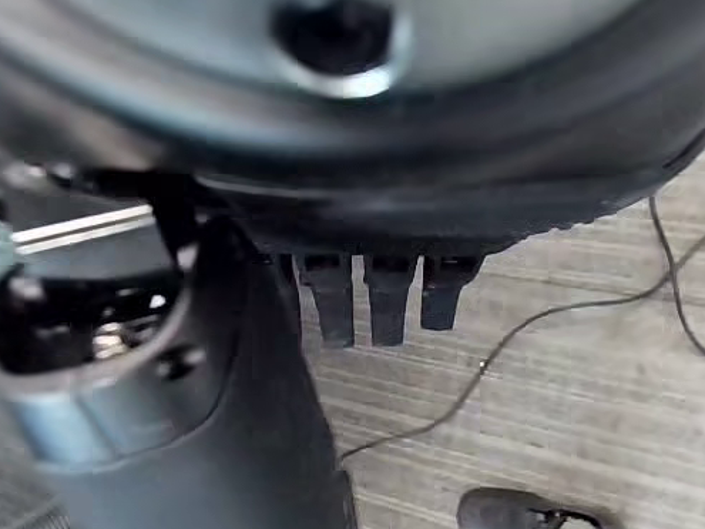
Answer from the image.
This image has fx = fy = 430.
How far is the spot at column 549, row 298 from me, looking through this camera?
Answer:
22.6 inches
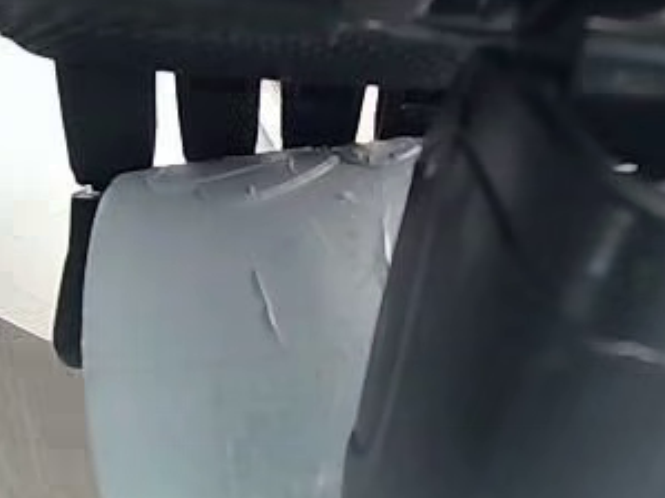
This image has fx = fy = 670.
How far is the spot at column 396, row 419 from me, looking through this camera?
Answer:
2.9 inches
